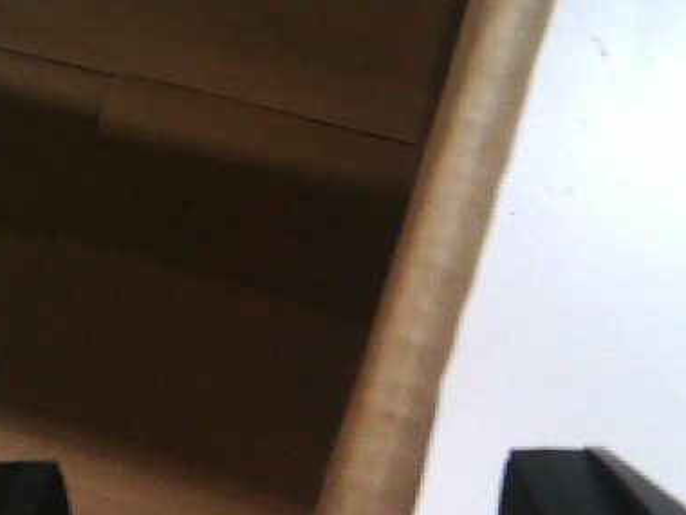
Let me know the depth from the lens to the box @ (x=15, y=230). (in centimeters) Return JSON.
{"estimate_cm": 35.8}

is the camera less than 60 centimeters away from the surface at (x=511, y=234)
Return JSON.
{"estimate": true}

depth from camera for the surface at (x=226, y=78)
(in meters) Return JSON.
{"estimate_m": 0.347}

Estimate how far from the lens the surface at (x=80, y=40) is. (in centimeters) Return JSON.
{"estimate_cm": 34.6}

